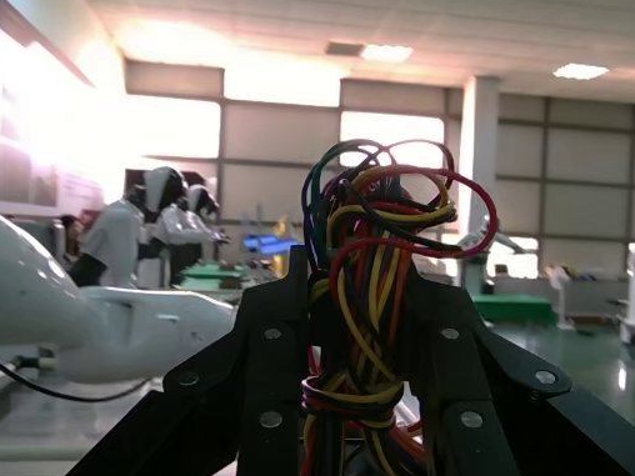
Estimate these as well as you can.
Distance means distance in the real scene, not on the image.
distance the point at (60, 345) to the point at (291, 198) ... 6.67 m
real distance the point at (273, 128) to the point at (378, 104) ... 1.44 m
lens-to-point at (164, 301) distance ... 0.58 m
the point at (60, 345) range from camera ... 0.53 m
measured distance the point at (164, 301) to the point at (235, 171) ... 6.65 m
